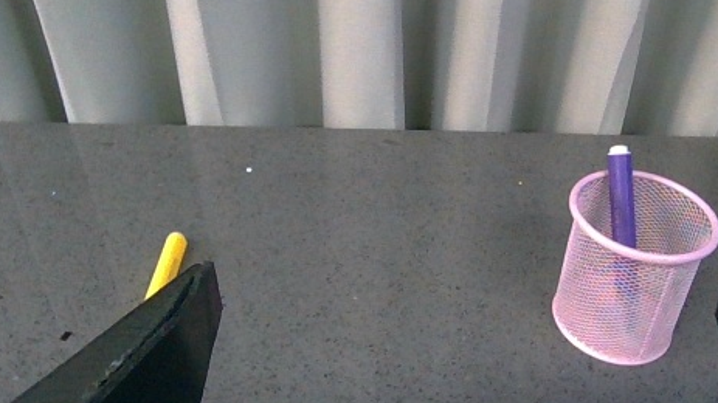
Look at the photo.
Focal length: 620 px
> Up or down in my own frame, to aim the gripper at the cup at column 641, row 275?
To aim directly at the cup at column 641, row 275, the end effector must shift, in its own frame, down.
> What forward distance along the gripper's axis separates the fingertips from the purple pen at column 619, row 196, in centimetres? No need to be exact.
Roughly 26 cm.
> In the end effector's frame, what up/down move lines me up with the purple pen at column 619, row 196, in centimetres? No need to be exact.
The up/down offset of the purple pen at column 619, row 196 from the tool axis, in the gripper frame, is 15 cm down.
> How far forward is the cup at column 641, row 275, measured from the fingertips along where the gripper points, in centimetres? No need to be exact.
The cup at column 641, row 275: 20 cm.
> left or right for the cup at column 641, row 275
That's right.
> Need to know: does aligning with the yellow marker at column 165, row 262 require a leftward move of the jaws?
Yes.
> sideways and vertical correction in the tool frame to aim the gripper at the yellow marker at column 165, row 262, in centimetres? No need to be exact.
Shift 19 cm to the left and 22 cm down.
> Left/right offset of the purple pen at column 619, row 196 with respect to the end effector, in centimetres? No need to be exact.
That's 13 cm to the right.
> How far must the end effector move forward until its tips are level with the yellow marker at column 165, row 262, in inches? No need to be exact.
About 11 in along the axis.
